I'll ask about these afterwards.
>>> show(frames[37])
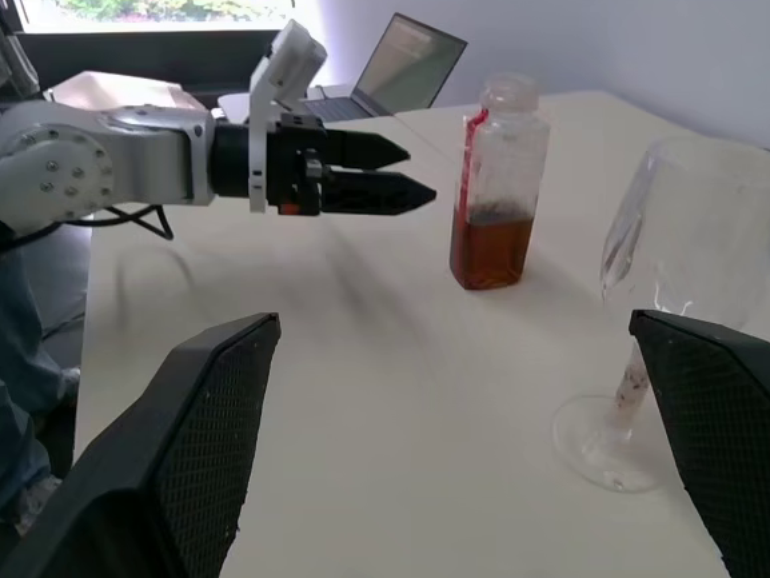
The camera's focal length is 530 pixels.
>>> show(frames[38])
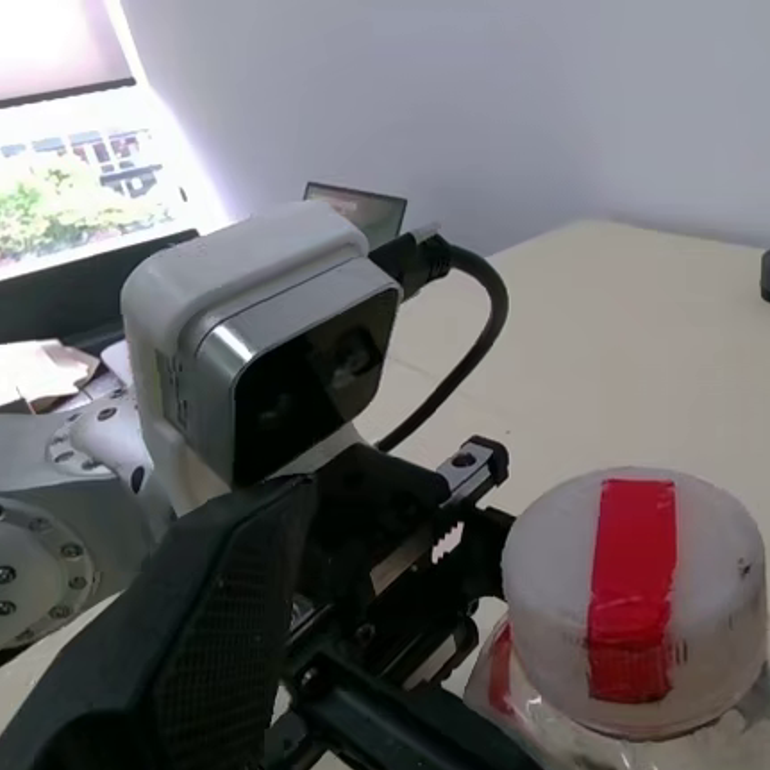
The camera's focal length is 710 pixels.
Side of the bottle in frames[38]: right.
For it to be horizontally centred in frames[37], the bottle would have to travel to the left.
